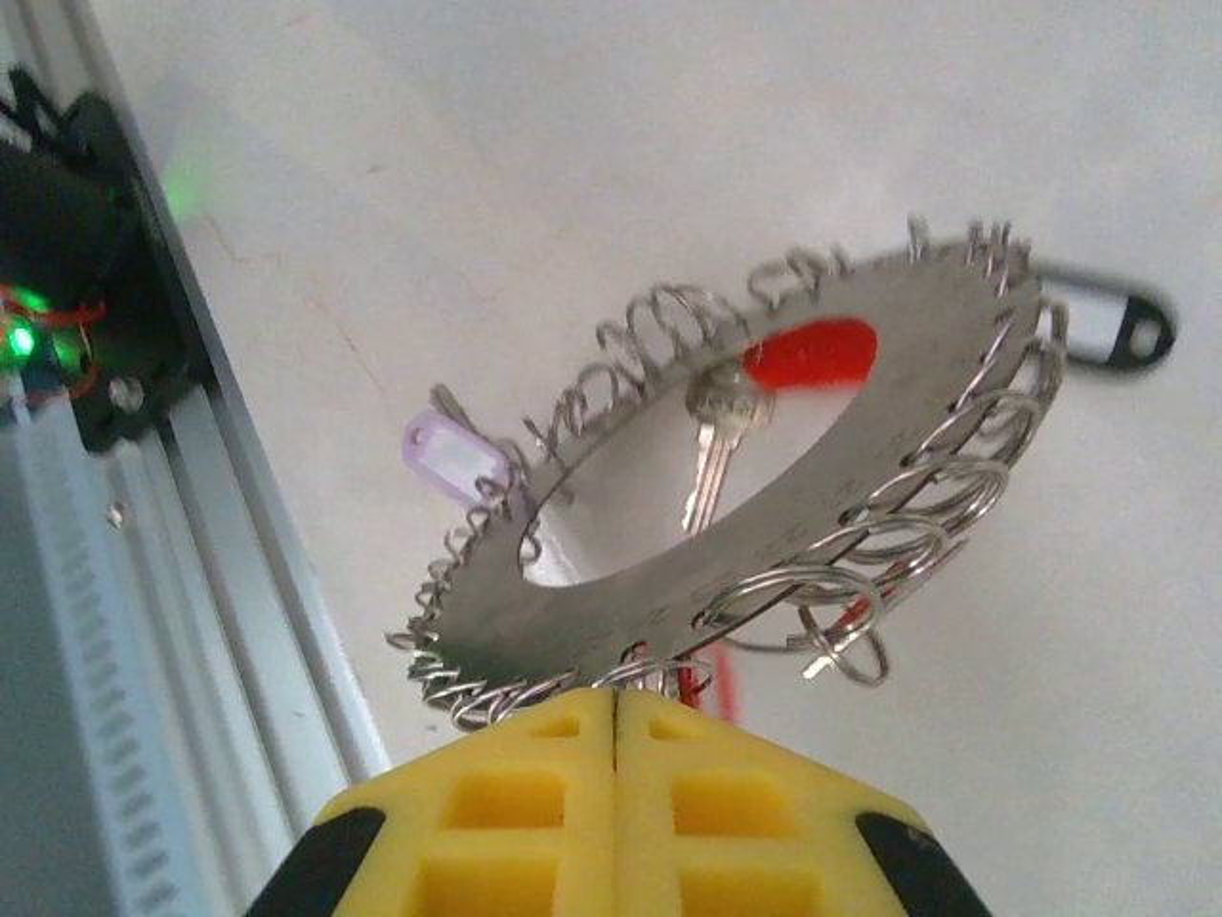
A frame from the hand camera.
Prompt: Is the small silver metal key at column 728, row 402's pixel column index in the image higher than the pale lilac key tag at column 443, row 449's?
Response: yes

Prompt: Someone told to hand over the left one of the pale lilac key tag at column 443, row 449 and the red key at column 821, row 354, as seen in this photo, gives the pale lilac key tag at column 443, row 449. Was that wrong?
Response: no

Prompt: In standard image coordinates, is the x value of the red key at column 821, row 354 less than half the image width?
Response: no

